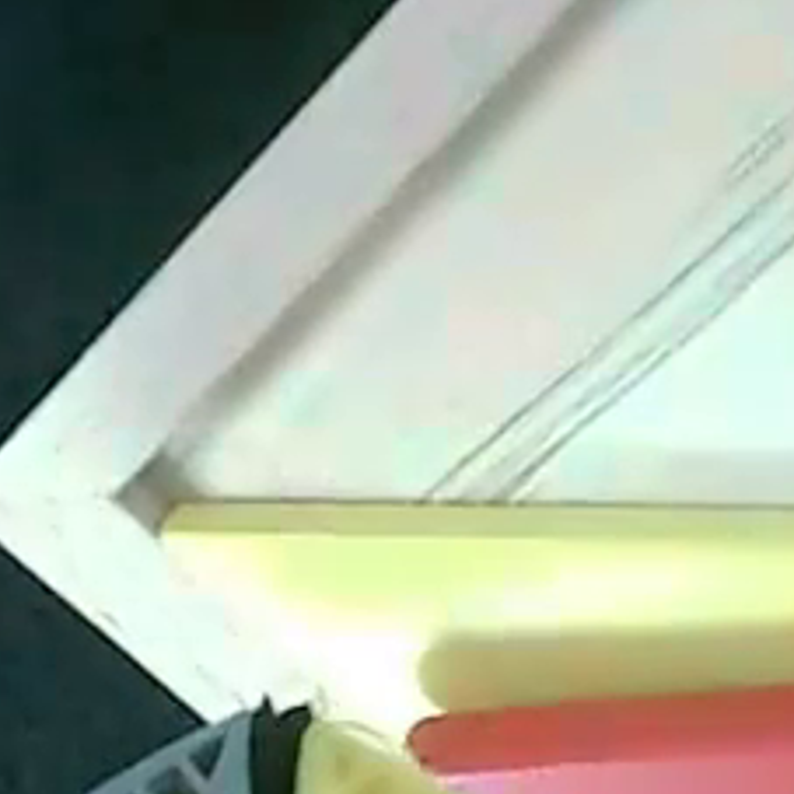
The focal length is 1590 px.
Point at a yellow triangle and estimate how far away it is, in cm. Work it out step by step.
Position in the image: (417, 610)
Edges: (573, 508), (573, 697)
Size in pixels = 697 - 508 = 189 px
True size ≈ 1.7 cm
Distance = focal length * true size / size in pixels = 1590 * 1.7 / 189 = 14.3 cm
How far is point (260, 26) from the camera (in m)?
0.125
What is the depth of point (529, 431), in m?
0.135
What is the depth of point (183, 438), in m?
0.137
